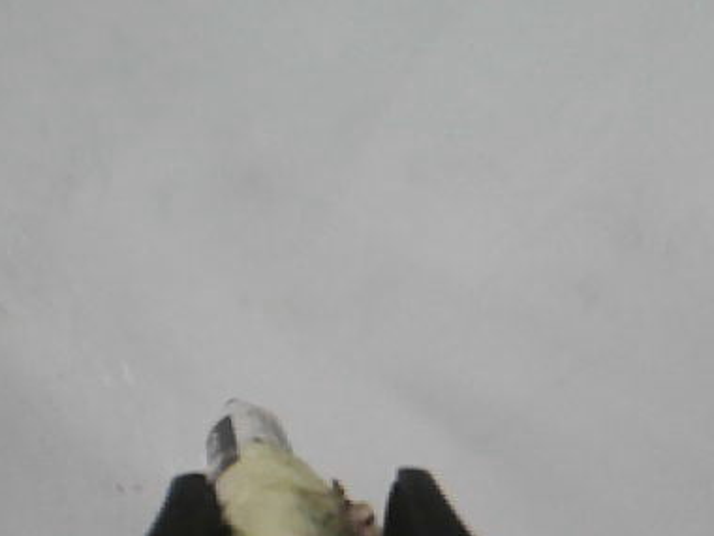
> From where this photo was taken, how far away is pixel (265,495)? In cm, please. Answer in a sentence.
Seen from the camera, pixel (265,495) lies at a depth of 10.2 cm.
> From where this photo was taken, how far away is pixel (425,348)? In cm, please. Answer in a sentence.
Seen from the camera, pixel (425,348) lies at a depth of 29.8 cm.
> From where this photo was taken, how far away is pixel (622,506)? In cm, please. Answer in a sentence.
Seen from the camera, pixel (622,506) lies at a depth of 26.2 cm.
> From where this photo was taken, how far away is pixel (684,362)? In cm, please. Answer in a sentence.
Seen from the camera, pixel (684,362) lies at a depth of 27.1 cm.
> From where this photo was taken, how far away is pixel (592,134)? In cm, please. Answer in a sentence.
Seen from the camera, pixel (592,134) lies at a depth of 30.7 cm.
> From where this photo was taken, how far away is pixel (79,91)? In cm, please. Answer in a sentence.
Seen from the camera, pixel (79,91) lies at a depth of 39.2 cm.
